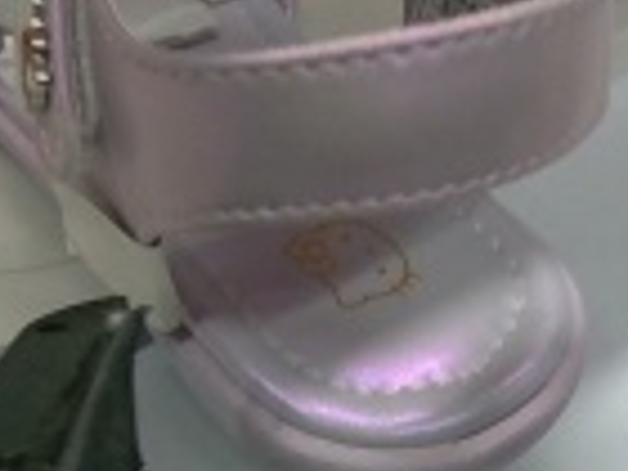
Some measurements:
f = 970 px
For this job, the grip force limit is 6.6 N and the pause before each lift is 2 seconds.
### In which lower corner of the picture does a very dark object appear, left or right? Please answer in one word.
Left

### What depth does the camera see the small lilac sandal at pixel column 262, row 74 at (mm)? A rough figure will do. Digits only.
97

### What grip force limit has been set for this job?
6.6 N

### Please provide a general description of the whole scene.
A shiny, pale lilac sandal with a wide stitched strap fills most of the view, and an orange line drawing is printed on its insole. It is set against a pale background, with a dark object in the lower-left corner. The image is somewhat blurred.

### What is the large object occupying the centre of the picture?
A shiny lilac sandal

